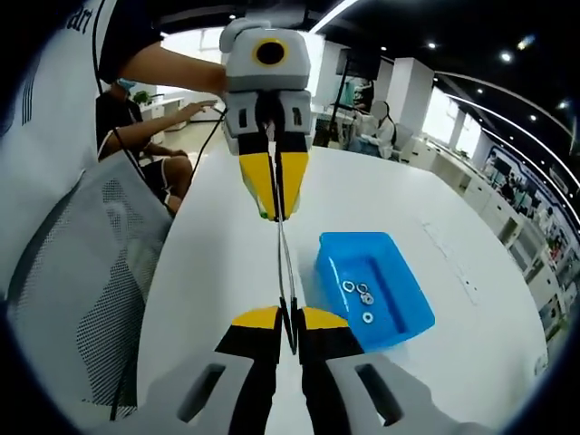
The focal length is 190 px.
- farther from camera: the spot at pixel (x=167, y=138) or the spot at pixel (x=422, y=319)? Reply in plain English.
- Of the pair the spot at pixel (x=167, y=138) and the spot at pixel (x=422, y=319), the one farther out is the spot at pixel (x=167, y=138).
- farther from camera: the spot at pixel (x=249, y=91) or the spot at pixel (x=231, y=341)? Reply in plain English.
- Of the pair the spot at pixel (x=249, y=91) and the spot at pixel (x=231, y=341), the one farther out is the spot at pixel (x=249, y=91).
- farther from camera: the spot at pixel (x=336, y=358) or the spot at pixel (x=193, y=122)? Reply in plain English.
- Of the pair the spot at pixel (x=336, y=358) and the spot at pixel (x=193, y=122), the one farther out is the spot at pixel (x=193, y=122).
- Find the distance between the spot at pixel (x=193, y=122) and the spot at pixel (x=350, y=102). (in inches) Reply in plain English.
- The distance separating the spot at pixel (x=193, y=122) and the spot at pixel (x=350, y=102) is roughly 148.6 inches.
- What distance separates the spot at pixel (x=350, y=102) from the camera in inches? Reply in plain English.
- In this image, the depth of the spot at pixel (x=350, y=102) is roughly 61.2 inches.
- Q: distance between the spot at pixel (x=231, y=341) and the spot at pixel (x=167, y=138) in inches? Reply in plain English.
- The estimated distance from the spot at pixel (x=167, y=138) to the spot at pixel (x=231, y=341) is 154.7 inches.
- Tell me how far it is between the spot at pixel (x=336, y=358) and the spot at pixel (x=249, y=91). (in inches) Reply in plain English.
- The spot at pixel (x=336, y=358) and the spot at pixel (x=249, y=91) are 8.2 inches apart.
